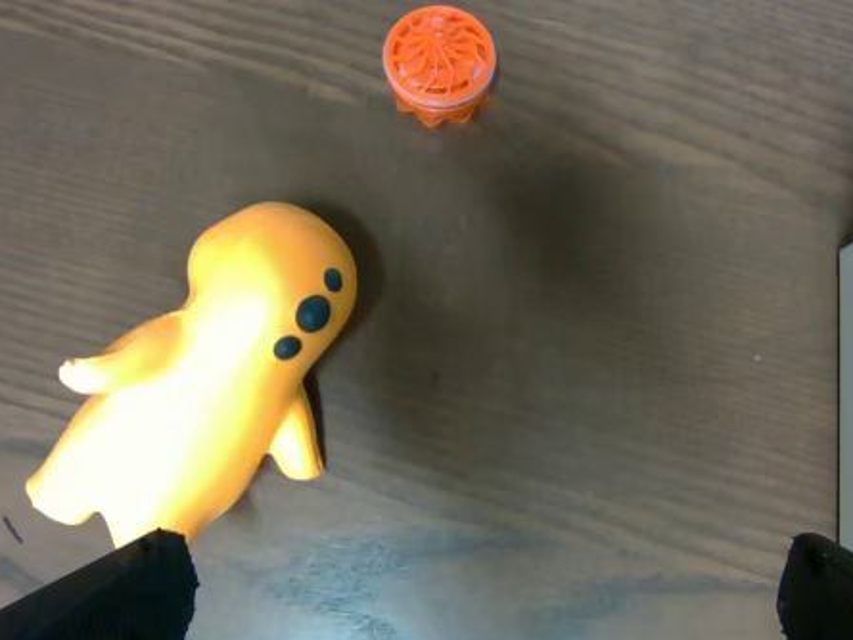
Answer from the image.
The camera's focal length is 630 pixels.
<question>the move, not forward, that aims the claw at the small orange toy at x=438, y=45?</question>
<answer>0.7 in left; 2.8 in up</answer>
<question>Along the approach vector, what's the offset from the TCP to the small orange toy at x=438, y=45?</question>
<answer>9.6 in</answer>
